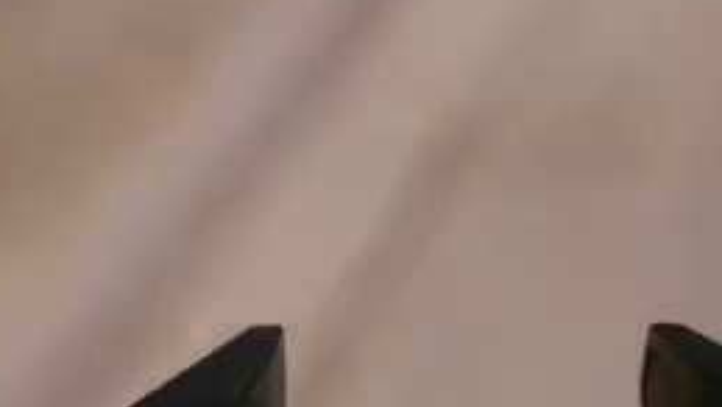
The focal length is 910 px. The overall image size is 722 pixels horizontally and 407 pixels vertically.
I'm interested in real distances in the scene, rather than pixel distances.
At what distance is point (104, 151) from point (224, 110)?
40 mm

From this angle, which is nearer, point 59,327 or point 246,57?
point 59,327

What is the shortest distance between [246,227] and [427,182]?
2.27 inches

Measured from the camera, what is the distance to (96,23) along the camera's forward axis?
1.026 ft

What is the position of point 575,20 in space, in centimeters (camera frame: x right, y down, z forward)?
(7.8, -6.7, 32.9)

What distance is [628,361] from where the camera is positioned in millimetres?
248

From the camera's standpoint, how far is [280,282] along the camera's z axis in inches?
10.06

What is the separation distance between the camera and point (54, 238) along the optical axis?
260 millimetres

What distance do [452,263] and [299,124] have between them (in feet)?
0.228

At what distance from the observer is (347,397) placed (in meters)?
0.237

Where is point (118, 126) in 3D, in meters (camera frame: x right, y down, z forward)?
(-0.077, -0.024, 0.286)

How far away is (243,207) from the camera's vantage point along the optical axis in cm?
27.1

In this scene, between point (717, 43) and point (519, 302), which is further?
point (717, 43)

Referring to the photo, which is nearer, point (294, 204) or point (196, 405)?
point (196, 405)

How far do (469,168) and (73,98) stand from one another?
0.423 feet

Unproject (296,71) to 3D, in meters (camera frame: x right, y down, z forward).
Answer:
(-0.022, -0.045, 0.305)

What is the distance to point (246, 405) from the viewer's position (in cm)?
8.5

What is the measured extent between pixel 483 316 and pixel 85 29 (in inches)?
6.61

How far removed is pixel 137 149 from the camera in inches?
11.07

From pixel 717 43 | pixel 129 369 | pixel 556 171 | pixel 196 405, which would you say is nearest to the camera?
pixel 196 405

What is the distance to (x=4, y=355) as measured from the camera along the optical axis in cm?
23.8

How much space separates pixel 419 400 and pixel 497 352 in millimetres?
26

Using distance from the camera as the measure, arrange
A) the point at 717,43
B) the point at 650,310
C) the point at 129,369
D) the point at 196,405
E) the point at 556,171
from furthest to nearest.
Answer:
1. the point at 717,43
2. the point at 556,171
3. the point at 650,310
4. the point at 129,369
5. the point at 196,405
